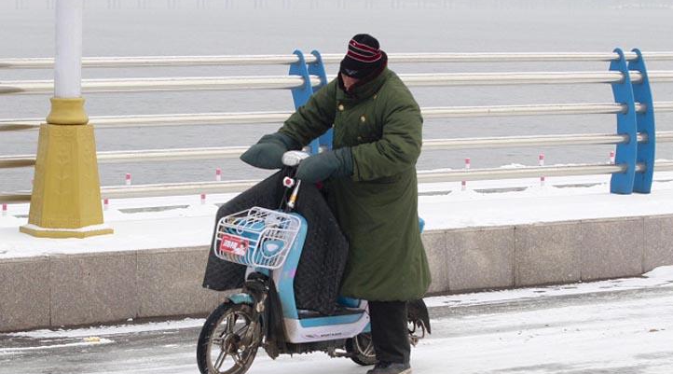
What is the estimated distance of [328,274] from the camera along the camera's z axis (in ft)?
48.3

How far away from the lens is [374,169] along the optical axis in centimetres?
1438

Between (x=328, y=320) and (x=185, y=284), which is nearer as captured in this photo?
(x=328, y=320)

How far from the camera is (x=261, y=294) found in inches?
574

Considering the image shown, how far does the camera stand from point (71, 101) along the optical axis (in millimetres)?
19617

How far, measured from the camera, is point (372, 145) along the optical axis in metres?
14.5

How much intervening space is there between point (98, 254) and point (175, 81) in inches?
143

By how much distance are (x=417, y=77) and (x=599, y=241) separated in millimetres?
1774

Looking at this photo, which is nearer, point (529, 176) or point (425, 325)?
point (425, 325)

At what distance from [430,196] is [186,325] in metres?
5.86

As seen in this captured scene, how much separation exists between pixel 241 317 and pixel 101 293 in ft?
11.7

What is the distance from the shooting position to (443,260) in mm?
20519

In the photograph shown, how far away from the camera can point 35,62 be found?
2043 centimetres

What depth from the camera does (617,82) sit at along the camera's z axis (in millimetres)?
24439

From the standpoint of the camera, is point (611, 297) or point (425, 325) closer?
point (425, 325)

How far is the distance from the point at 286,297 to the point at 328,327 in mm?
421

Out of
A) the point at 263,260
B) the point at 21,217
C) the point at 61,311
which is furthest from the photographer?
the point at 21,217

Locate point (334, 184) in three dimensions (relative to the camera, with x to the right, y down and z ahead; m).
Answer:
(-0.01, -0.01, 15.00)

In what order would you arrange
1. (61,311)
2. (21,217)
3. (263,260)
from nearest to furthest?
(263,260) → (61,311) → (21,217)

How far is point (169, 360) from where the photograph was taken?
53.2 feet

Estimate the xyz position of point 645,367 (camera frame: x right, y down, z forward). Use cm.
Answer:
(150, 88, 1570)

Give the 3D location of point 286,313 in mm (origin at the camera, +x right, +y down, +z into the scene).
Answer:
(-227, 578, 14692)

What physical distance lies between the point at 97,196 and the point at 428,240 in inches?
84.5
